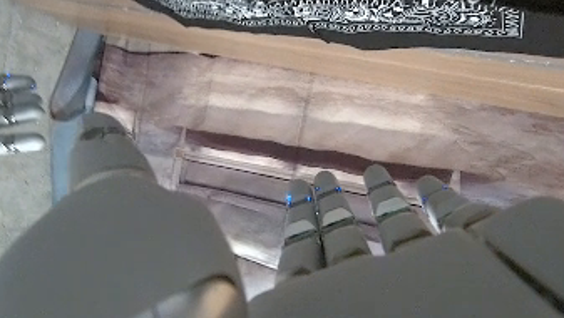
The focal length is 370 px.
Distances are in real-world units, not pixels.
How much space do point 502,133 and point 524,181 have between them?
8.3 cm

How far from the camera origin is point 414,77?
2.008 ft

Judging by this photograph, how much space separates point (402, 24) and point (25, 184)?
3.231ft

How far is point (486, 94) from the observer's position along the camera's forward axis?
59.8cm

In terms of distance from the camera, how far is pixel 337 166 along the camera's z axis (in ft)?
2.450

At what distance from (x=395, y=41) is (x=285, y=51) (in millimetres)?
241

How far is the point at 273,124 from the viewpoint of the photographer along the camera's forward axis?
2.661 feet

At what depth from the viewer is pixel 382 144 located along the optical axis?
0.718m

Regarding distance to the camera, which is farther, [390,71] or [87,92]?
[87,92]

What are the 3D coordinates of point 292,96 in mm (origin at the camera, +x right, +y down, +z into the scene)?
(22, -123, 801)

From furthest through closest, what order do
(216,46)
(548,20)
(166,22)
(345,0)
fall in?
(216,46)
(166,22)
(345,0)
(548,20)

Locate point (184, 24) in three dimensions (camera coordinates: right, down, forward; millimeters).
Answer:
(-165, -210, 642)

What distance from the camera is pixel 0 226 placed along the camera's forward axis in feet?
3.034

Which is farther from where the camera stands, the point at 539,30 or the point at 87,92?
the point at 87,92

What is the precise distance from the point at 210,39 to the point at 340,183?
1.188ft

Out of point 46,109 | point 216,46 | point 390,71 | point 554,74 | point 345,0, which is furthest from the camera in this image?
point 46,109

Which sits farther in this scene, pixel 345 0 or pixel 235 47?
pixel 235 47

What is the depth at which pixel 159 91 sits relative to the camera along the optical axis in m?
0.957

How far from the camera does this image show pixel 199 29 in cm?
66.1

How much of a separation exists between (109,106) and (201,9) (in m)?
0.597

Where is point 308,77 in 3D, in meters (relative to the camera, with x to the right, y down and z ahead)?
(0.057, -0.157, 0.790)

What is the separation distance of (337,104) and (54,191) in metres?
0.791

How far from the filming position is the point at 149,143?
95.8 cm
